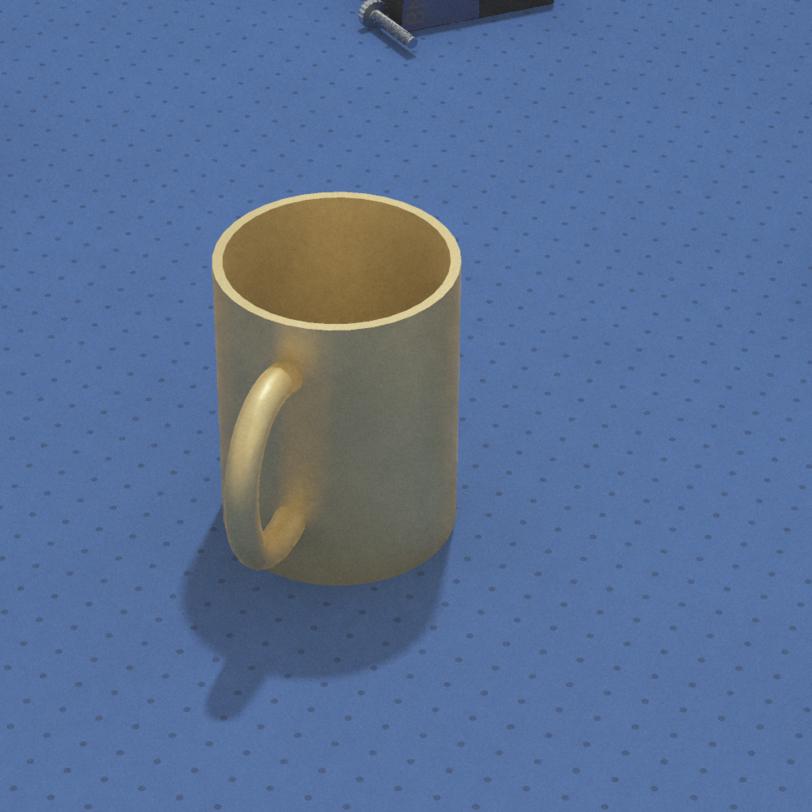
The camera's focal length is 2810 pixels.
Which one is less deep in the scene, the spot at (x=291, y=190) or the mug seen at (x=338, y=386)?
The mug seen at (x=338, y=386)
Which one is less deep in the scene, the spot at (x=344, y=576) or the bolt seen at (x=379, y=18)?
The spot at (x=344, y=576)
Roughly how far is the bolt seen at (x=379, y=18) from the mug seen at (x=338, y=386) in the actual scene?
0.343 m
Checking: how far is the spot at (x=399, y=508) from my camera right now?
0.831 m
